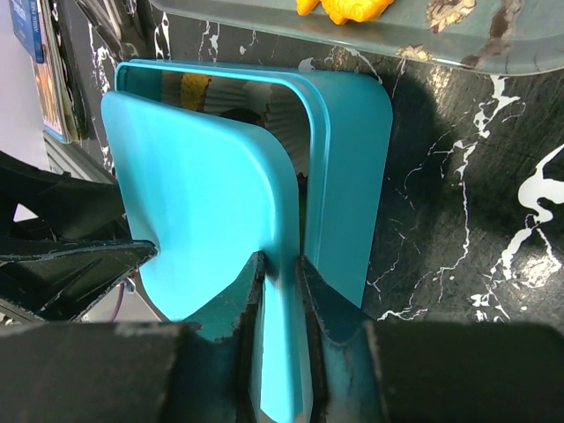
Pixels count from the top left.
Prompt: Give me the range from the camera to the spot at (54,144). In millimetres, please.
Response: 612 millimetres

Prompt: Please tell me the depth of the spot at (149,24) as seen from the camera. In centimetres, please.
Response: 29.4 centimetres

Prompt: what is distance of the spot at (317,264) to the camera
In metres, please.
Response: 0.159 metres

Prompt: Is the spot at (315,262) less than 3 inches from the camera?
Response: no

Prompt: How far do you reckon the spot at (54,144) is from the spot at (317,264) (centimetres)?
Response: 64.2 centimetres

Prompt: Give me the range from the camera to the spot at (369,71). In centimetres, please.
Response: 17.1 centimetres

